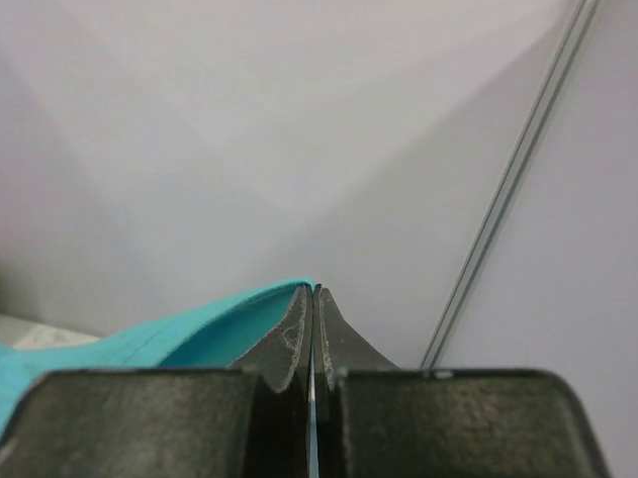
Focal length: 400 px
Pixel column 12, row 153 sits 0.782 meters from the camera.
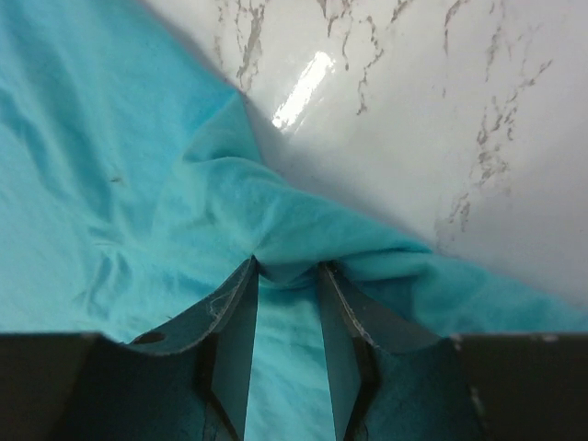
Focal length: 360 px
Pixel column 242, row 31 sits 0.141 meters from the camera.
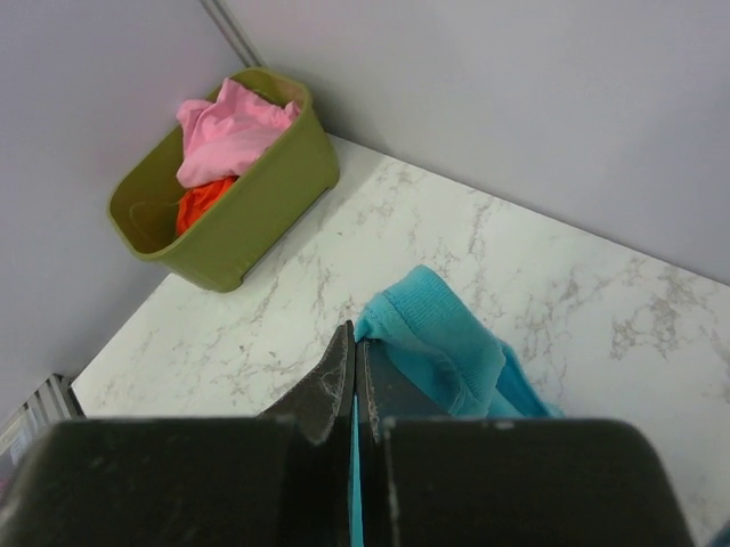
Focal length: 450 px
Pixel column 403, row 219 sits 0.722 meters from the camera.
